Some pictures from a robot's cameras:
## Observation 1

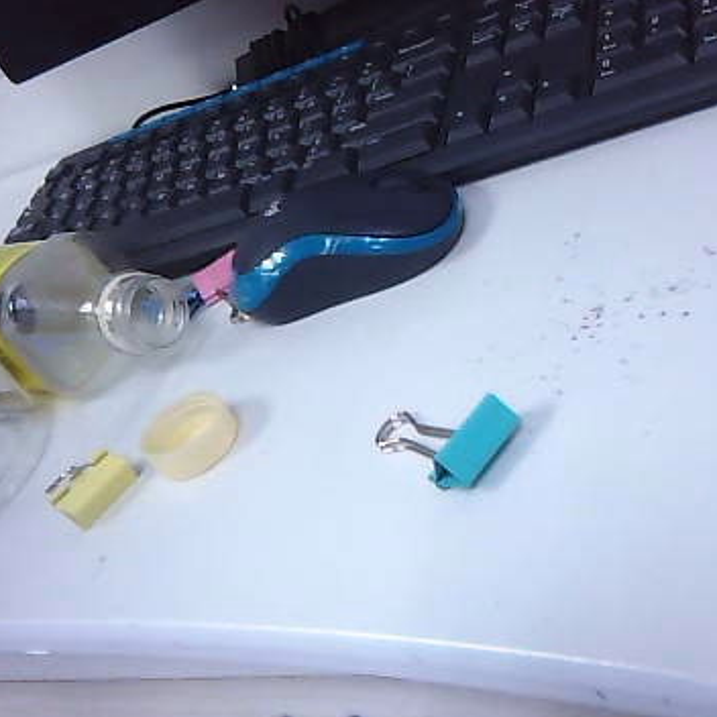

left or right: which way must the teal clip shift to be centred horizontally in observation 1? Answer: left
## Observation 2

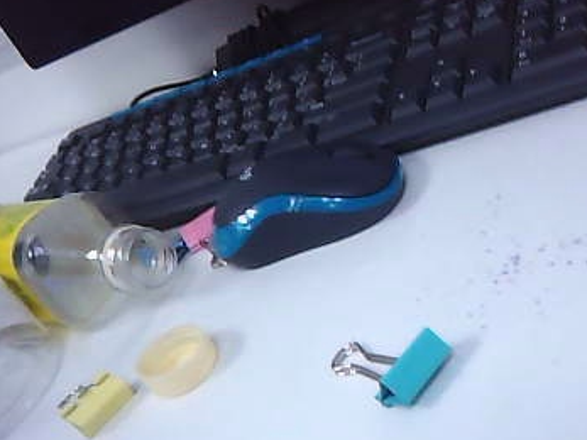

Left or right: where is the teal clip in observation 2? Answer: right
